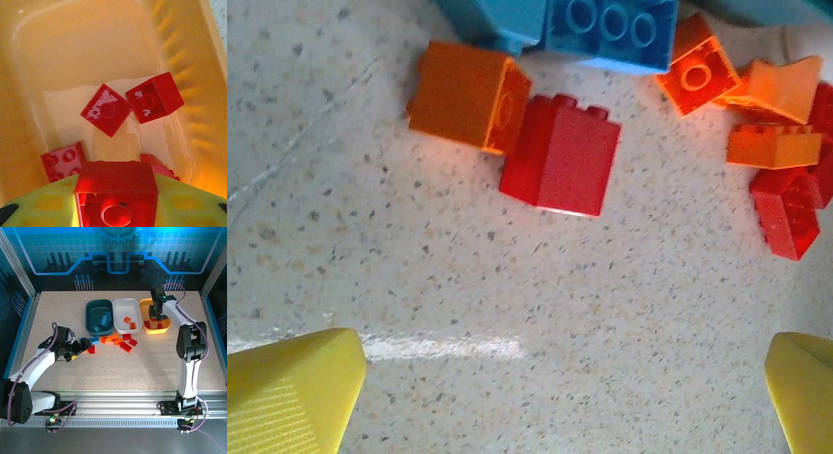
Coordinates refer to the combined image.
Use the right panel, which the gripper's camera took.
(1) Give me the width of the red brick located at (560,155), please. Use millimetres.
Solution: 39 millimetres
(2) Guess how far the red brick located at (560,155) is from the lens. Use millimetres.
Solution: 150 millimetres
